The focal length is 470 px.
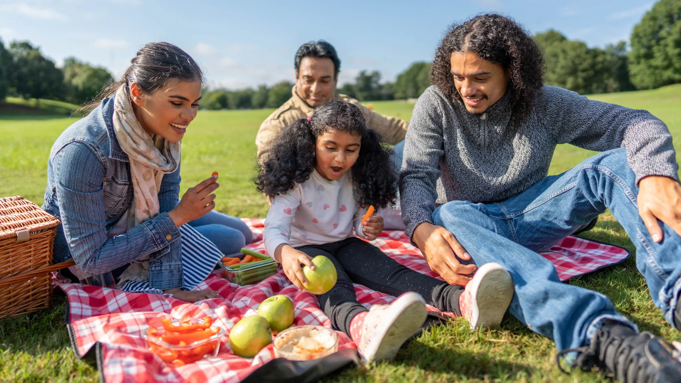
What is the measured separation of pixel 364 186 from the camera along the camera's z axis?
344cm

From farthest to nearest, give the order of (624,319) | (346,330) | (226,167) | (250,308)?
(226,167)
(250,308)
(346,330)
(624,319)

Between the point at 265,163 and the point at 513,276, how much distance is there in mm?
1895

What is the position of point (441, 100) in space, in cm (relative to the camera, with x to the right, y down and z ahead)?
(72, -65, 337)

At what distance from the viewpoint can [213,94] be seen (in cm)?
7894

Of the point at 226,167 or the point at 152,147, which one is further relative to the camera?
the point at 226,167

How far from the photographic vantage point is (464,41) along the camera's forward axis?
3.07m

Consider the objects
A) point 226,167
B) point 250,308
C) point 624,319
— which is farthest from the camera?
point 226,167

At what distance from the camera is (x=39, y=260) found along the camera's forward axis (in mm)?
2883

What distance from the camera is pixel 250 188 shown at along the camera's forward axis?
8.62m

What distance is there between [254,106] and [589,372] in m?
75.5

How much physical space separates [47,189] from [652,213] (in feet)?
11.6

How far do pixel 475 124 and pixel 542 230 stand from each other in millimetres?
862

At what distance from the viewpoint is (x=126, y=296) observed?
9.92 ft

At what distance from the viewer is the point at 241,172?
11.2 m

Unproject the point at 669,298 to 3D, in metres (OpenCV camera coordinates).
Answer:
(1.56, 0.51, 2.23)

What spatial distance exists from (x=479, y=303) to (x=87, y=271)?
233cm

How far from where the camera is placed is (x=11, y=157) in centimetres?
1273

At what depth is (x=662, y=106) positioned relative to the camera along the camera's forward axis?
2591 centimetres

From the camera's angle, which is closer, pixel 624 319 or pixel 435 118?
pixel 624 319

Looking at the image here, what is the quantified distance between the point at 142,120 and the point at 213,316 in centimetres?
133

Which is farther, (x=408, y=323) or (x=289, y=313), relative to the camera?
(x=289, y=313)

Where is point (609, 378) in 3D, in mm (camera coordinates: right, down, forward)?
(1131, 789, 1973)
